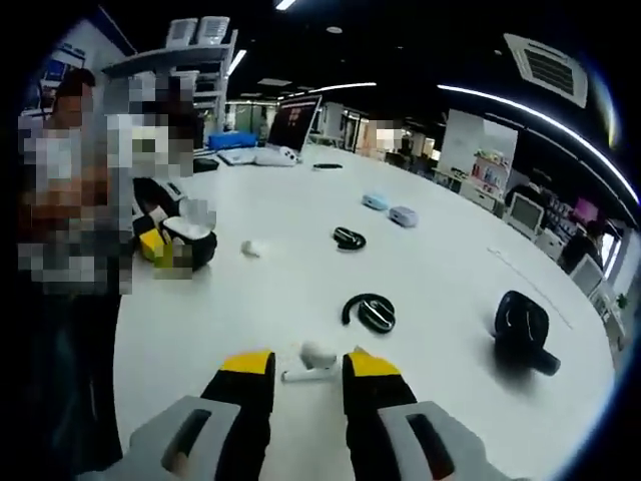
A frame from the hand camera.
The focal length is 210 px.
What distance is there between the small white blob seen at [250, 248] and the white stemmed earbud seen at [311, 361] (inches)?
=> 5.0 in or so.
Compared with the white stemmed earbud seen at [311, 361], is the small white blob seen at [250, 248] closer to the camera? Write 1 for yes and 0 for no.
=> 0
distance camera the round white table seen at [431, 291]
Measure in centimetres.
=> About 19.9 cm from the camera.
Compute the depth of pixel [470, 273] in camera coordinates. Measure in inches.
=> Close to 9.5 in.
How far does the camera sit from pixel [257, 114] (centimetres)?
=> Roughly 476.6 cm from the viewpoint.
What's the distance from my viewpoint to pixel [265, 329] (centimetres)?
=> That's 14.0 cm.
